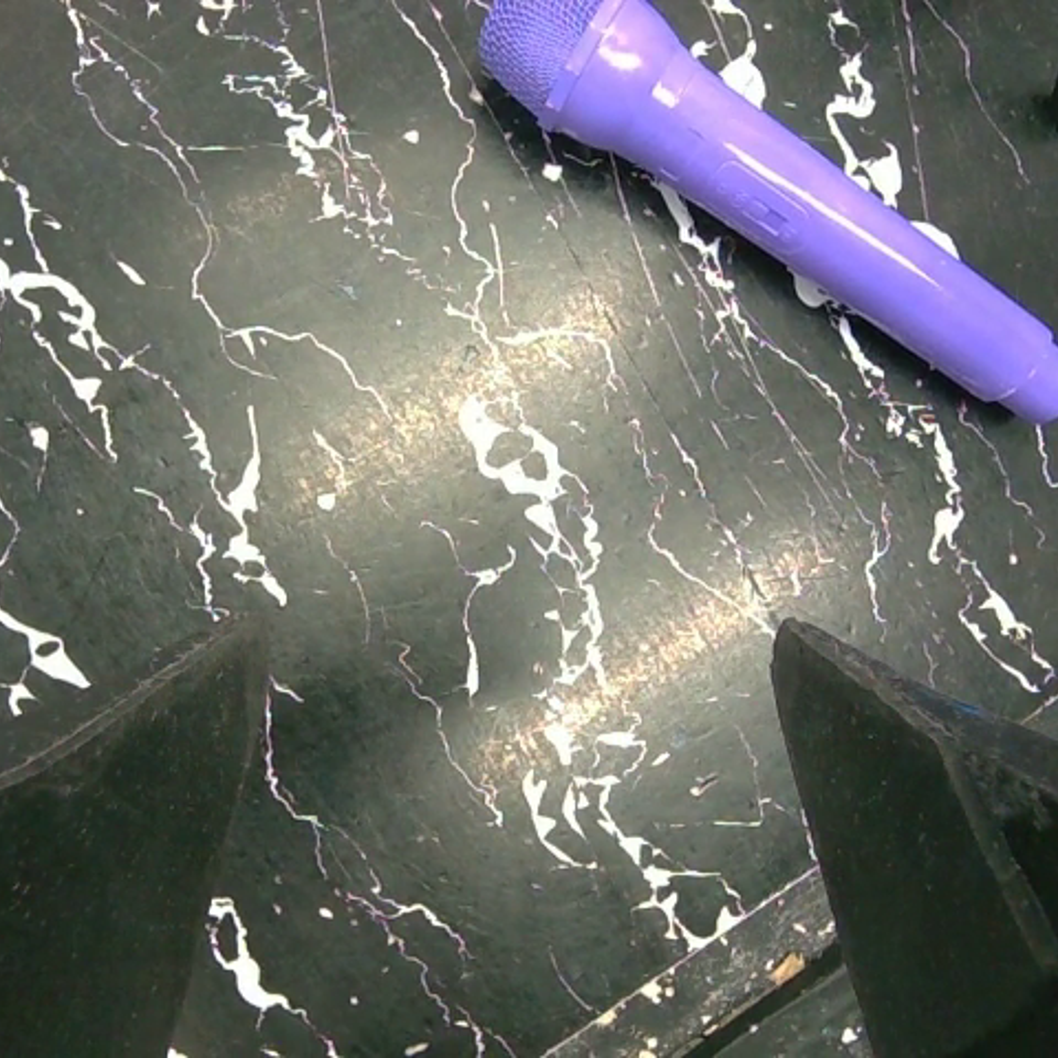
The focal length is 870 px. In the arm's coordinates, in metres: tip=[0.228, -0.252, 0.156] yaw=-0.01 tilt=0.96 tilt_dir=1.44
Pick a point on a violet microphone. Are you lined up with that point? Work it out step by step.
Violet microphone: at (602, 71)
Going straight down, the gripper lands at: (453, 622)
Error right in the image ≈ 0.038 m
Error up in the image ≈ 0.164 m
Image right, in the arm's axes = (cos(yaw), sin(yaw)) = (cos(-0.01), sin(-0.01)) = (1.000, -0.010)
Image up, in the arm's axes = (-sin(yaw), cos(yaw)) = (0.010, 1.000)
Move = error right × image right + error up × image up = 0.038 × (1.000, -0.010) + 0.164 × (0.010, 1.000) = (0.040, 0.164) m
New position = tip + move = (0.228, -0.252) + (0.040, 0.164) = (0.268, -0.088) m
Distance to move = √(0.040² + 0.164²) = 0.169 m
Lined up (within 0.02 m)? 0.169 ≥ 0.02, so no
